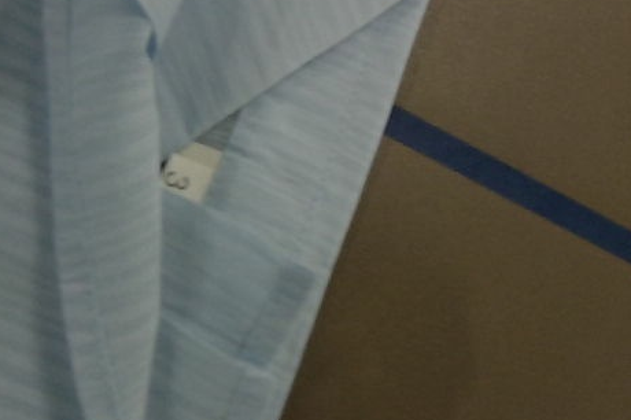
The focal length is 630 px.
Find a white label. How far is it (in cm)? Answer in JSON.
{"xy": [188, 170], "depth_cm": 16.2}
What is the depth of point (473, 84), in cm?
19.4
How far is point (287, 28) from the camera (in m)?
0.17
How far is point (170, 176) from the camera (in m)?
0.16
